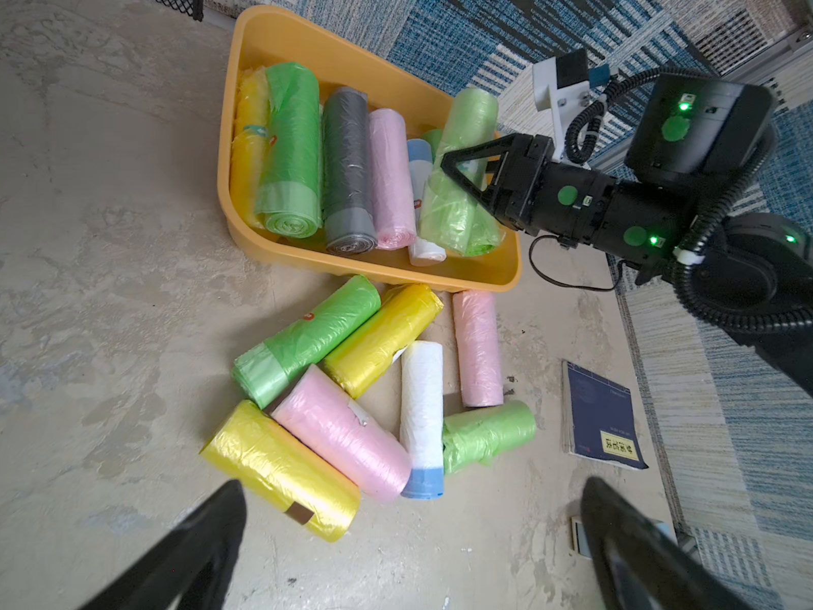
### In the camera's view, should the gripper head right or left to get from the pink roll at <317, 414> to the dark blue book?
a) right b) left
a

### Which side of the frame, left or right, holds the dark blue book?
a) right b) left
a

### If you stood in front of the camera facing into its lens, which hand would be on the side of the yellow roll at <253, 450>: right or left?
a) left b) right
b

